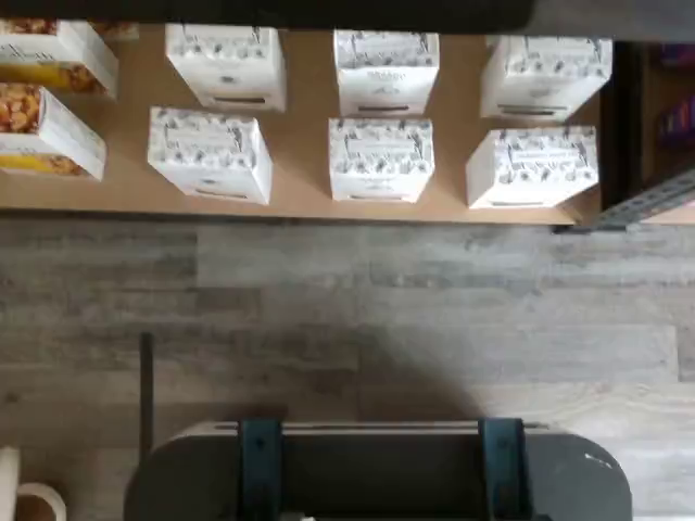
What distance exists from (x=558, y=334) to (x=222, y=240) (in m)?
0.539

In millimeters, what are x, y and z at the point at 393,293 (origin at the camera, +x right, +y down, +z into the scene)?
(57, 33, 1011)

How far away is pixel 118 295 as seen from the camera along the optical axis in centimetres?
100.4

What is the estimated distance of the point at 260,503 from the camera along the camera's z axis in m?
0.627

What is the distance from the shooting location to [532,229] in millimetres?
1020

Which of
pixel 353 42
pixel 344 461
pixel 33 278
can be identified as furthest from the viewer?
pixel 33 278

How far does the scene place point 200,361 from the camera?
39.27 inches

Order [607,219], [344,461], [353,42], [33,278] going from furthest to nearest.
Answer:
[33,278] > [607,219] > [353,42] > [344,461]

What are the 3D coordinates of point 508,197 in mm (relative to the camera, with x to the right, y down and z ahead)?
(197, -98, 848)

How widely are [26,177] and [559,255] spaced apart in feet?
2.611

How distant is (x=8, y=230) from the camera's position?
1.010m

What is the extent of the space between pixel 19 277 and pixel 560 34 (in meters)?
0.910

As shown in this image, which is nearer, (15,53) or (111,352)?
(15,53)

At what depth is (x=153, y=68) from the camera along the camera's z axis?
0.952 meters

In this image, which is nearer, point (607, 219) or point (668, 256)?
point (607, 219)

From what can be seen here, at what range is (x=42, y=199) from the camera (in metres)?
0.939

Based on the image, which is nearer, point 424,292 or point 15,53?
point 15,53

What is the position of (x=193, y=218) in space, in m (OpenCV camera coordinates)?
(-0.253, -0.083, 1.019)

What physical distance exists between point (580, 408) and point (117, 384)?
2.298 feet

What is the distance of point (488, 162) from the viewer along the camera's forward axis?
2.646 feet

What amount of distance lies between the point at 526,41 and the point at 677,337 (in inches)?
20.18

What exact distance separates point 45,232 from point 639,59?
0.887 metres

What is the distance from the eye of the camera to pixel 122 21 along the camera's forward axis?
35.1 cm
